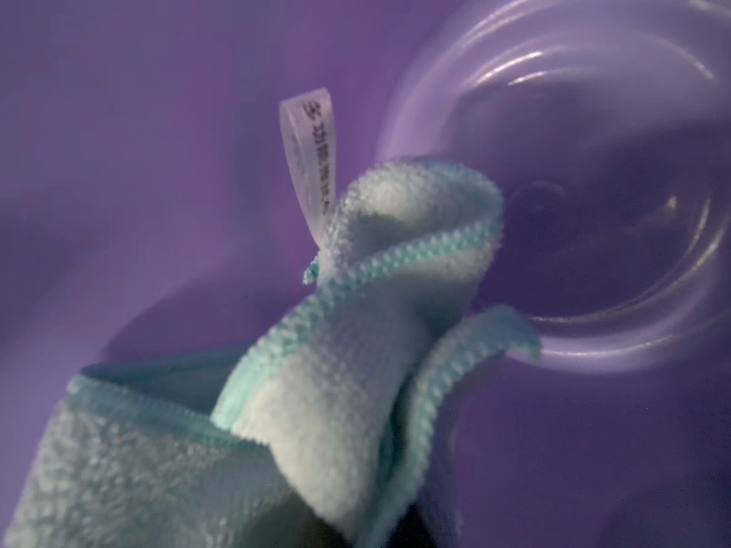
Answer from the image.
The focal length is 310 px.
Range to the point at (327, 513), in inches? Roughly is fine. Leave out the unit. 2
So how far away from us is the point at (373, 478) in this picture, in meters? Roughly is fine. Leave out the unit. 0.06
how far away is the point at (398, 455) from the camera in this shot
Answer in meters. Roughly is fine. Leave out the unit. 0.07
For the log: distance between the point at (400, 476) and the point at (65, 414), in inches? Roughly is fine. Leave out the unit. 3
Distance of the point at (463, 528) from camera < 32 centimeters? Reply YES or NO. YES
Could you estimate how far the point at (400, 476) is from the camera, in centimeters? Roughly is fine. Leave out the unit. 6
